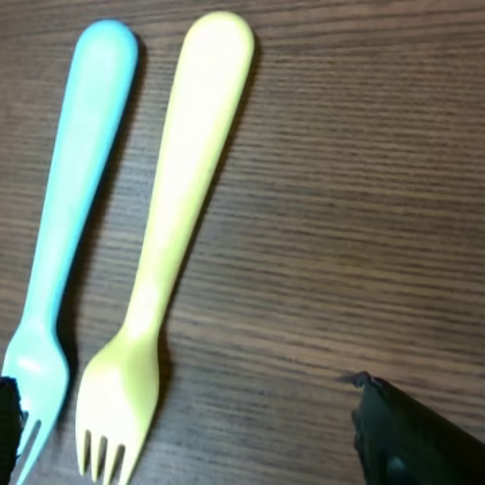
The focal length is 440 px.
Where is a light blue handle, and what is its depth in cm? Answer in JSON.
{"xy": [105, 51], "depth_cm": 13.9}
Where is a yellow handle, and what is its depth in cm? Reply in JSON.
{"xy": [216, 53], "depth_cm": 13.0}
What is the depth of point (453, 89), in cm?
12.3
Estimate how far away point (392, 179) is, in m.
0.13
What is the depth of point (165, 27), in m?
0.14
